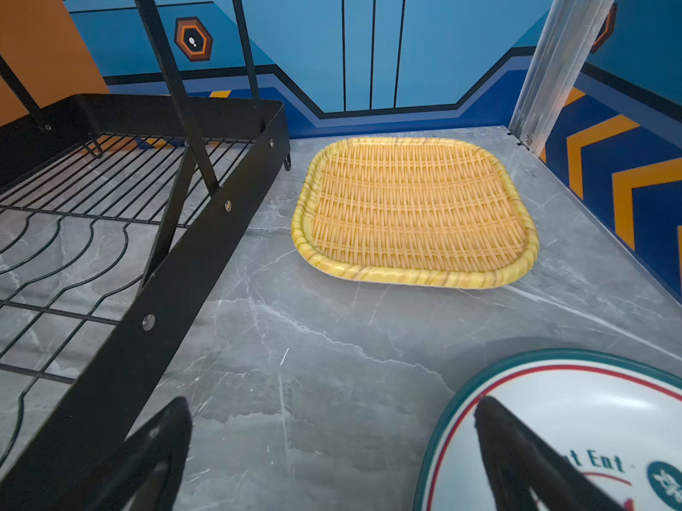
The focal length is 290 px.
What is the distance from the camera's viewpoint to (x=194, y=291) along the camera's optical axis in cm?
19.6

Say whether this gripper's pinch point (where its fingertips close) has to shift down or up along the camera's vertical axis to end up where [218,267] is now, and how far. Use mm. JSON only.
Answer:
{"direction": "up", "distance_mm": 40}

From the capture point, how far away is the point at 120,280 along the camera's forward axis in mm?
242

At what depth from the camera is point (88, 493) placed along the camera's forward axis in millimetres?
58

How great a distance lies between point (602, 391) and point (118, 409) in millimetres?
260

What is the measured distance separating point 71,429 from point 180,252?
8.9 cm

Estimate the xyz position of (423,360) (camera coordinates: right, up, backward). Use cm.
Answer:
(5.4, -6.5, -19.5)

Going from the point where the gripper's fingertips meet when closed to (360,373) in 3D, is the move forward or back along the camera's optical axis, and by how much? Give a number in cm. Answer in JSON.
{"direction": "forward", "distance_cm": 9.3}

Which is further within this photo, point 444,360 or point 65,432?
point 444,360

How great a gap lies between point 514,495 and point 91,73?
55.3 cm

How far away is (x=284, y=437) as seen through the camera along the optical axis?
166 mm

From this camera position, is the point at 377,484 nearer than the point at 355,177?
Yes

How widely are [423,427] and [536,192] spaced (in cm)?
25.8

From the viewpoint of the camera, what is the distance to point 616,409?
161mm

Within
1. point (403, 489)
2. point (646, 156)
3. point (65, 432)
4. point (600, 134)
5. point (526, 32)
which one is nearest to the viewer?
point (65, 432)

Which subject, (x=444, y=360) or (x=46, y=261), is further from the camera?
(x=46, y=261)

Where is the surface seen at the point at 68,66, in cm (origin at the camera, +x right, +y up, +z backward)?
(-35.4, 22.9, -35.7)

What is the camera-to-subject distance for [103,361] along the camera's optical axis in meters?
0.132

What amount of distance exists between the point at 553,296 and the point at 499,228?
0.062 metres

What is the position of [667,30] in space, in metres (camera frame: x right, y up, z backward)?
(0.299, 0.192, -0.267)

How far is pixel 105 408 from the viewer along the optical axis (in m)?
0.138

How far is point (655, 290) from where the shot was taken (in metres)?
0.227

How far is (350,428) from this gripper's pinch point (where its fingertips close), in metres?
0.086

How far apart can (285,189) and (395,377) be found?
0.221m

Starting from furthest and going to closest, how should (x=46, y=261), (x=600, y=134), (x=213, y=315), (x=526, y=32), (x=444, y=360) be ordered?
(x=526, y=32)
(x=600, y=134)
(x=46, y=261)
(x=213, y=315)
(x=444, y=360)

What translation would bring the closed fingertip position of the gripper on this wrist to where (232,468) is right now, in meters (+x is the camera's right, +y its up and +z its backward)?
(-0.057, -0.059, -0.060)

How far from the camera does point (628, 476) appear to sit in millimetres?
150
